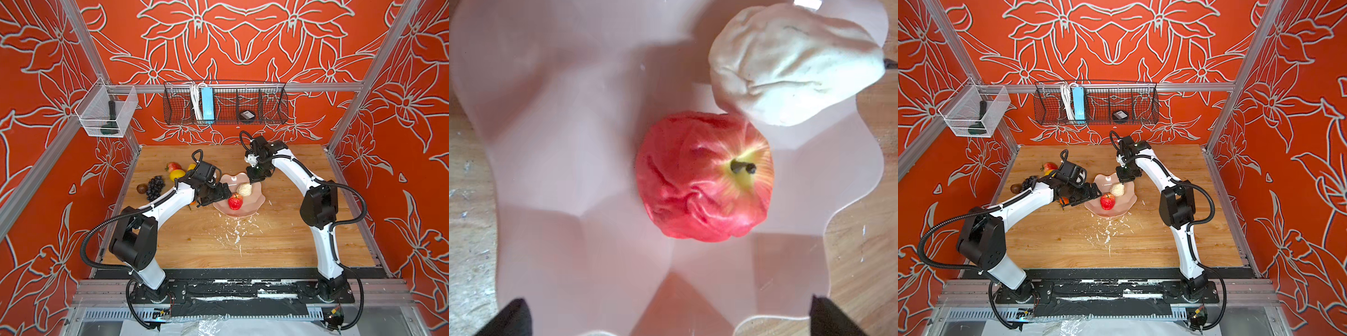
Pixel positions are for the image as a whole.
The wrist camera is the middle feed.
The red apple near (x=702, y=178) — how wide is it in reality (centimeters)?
7.1 cm
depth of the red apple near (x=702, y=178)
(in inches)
5.6 in
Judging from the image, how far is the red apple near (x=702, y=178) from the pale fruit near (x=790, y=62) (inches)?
2.8 in
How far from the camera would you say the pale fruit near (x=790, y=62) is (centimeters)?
15.6 cm
